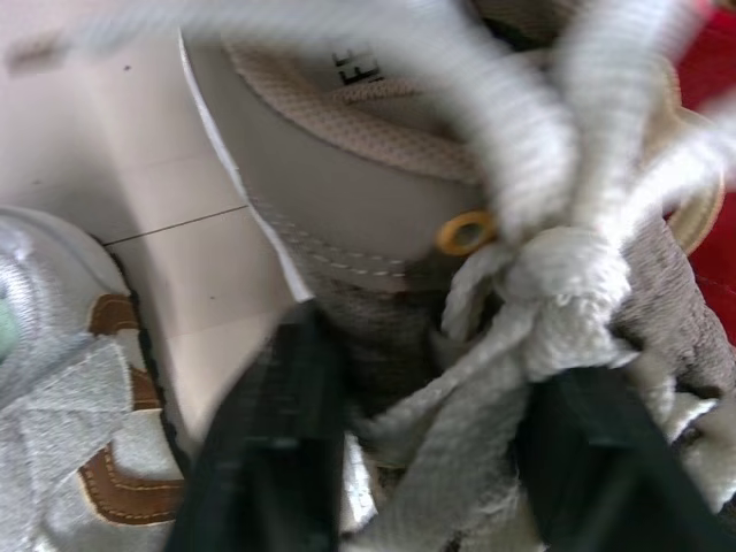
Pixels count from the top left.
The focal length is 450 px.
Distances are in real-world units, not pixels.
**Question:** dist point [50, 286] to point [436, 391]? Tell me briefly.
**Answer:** 104 millimetres or so.

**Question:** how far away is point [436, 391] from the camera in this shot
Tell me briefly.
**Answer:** Around 66 millimetres.

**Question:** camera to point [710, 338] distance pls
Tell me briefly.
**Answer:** 83 millimetres or so.

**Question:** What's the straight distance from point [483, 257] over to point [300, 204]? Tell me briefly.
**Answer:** Around 29 millimetres, point to point.

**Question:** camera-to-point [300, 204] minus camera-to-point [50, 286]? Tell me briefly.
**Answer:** -41 millimetres, approximately.

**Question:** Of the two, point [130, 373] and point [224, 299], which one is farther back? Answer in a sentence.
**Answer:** It would be point [224, 299].

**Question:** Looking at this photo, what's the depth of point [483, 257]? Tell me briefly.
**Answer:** 65 millimetres or so.

